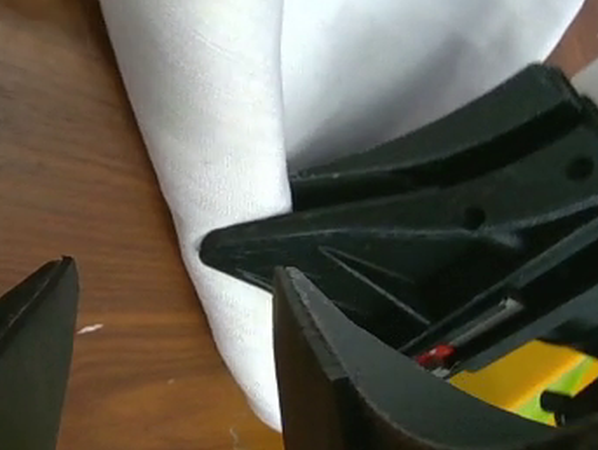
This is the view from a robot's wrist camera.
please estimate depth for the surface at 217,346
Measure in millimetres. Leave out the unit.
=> 281
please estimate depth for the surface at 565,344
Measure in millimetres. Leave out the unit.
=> 260
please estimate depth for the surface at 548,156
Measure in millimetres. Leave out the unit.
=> 209
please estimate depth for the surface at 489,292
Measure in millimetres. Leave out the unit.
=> 220
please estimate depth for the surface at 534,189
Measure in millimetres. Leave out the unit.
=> 205
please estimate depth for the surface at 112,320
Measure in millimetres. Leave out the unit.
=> 238
